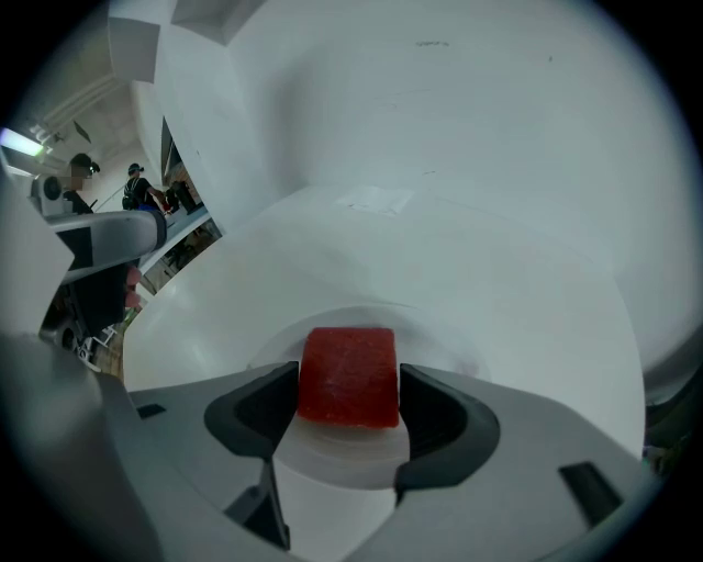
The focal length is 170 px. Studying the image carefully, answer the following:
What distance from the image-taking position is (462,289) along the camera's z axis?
162mm

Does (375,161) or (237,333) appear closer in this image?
(237,333)

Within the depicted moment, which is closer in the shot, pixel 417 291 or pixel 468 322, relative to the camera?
pixel 468 322

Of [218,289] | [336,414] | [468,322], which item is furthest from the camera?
[218,289]

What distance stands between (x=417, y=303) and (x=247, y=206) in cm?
66.0

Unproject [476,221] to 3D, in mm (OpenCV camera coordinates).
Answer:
(213, -102, 235)

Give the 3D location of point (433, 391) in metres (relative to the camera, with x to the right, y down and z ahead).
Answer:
(0.034, 0.046, 0.057)

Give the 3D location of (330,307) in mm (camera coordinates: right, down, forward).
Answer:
(-21, 28, 167)

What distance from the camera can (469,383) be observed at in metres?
0.06

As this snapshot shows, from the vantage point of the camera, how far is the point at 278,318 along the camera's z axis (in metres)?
0.17

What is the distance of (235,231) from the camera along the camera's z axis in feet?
1.06

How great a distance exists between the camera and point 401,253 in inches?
8.26

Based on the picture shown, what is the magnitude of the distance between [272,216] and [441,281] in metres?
0.35

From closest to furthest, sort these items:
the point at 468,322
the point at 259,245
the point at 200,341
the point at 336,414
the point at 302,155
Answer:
the point at 336,414 → the point at 468,322 → the point at 200,341 → the point at 259,245 → the point at 302,155

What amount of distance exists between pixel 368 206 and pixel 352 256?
0.14 m

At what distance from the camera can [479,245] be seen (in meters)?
0.20

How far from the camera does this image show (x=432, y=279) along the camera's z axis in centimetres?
17.6

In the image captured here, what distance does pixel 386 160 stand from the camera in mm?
287

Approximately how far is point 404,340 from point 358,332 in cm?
5.6

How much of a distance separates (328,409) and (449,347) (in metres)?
0.10

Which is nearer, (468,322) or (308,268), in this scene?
(468,322)

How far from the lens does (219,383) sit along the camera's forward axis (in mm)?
52

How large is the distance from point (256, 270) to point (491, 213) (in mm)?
413
